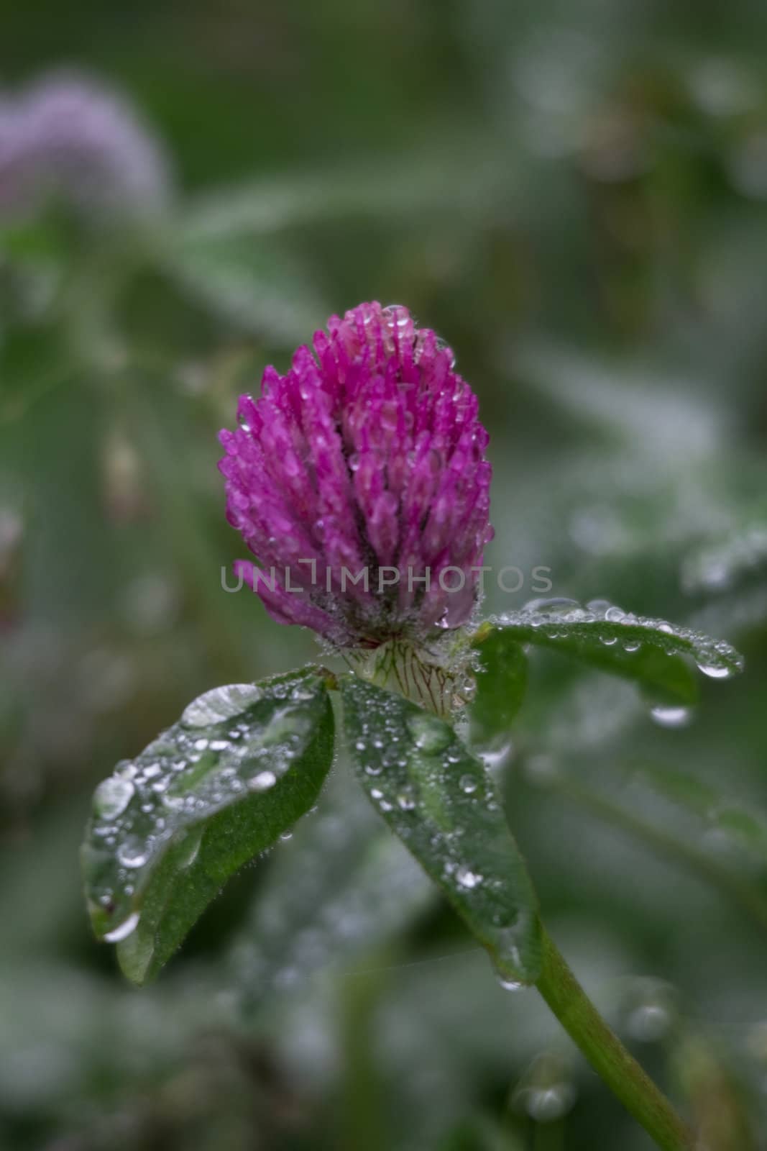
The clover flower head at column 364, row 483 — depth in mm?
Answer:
141 millimeters
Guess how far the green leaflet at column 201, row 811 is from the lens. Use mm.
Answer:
129 millimeters
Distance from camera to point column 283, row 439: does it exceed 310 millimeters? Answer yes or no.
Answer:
No
